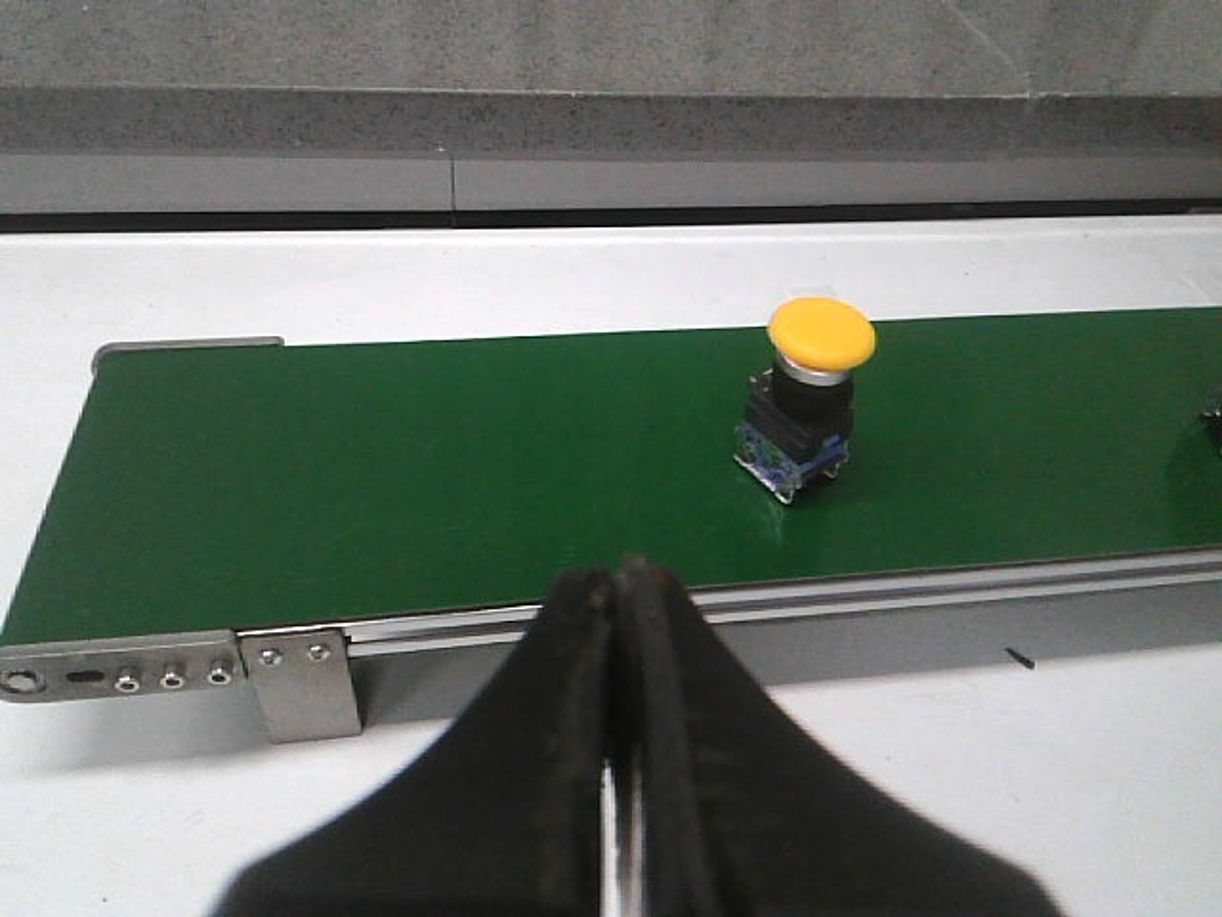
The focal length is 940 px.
Input: How far does the yellow button at x=825, y=335 sit from the green conveyor belt at x=249, y=486? Answer in a sentence.
Output: It comes to 224 millimetres.
Input: More than 50 millimetres wide: is that true of the yellow button?
Output: no
